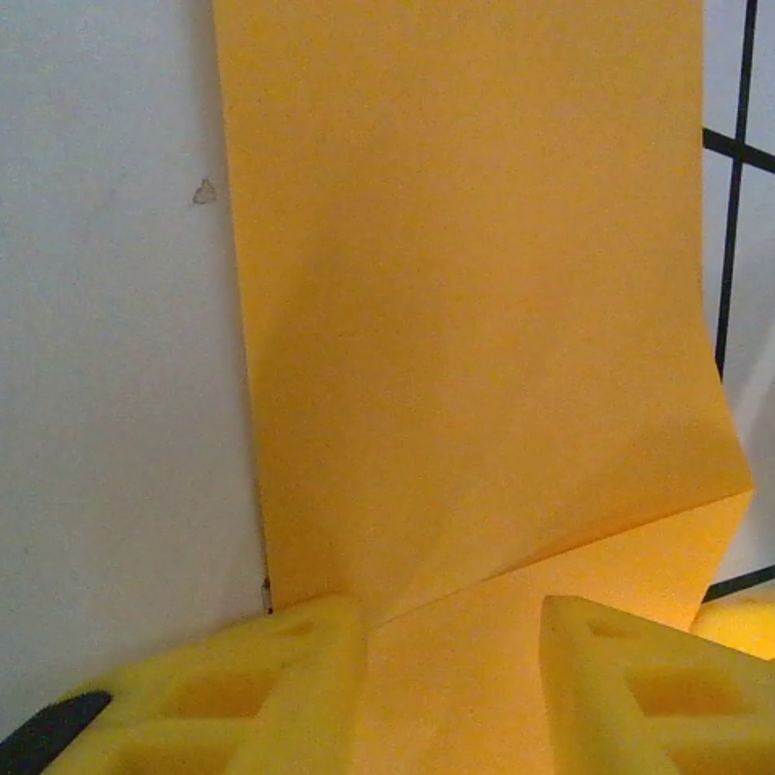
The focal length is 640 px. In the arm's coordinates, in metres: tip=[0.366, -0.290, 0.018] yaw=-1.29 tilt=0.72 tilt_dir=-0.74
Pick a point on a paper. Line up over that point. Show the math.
Paper: pixel (474, 309)
Spot straight below the gripper: (416, 605)
Offset right in the image ≈ 0.010 m
Offset up in the image ≈ 0.046 m
Image right, in the arm's axes = (cos(yaw), sin(yaw)) = (cos(-1.29), sin(-1.29)) = (0.277, -0.961)
Image up, in the arm's axes = (-sin(yaw), cos(yaw)) = (0.961, 0.277)
Move = offset right × image right + offset up × image up = 0.010 × (0.277, -0.961) + 0.046 × (0.961, 0.277) = (0.047, 0.003) m
Target = tip + move = (0.366, -0.290) + (0.047, 0.003) = (0.413, -0.287) m
Distance to move = √(0.047² + 0.003²) = 0.047 m
Lined up already (within 0.02 m)? 0.047 ≥ 0.02, so no
